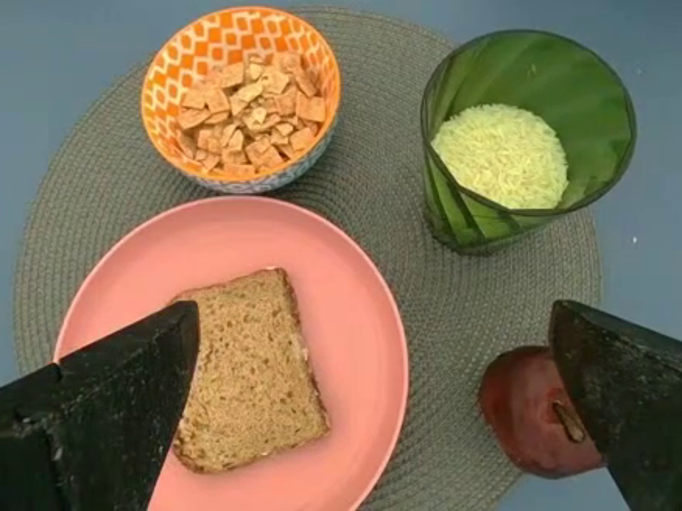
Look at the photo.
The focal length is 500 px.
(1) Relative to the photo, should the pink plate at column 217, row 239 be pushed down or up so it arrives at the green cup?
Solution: Up
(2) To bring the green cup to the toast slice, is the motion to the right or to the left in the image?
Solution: Left
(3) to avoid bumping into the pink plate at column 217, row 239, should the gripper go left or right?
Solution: Right
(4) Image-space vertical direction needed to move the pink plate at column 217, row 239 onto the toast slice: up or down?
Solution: Down
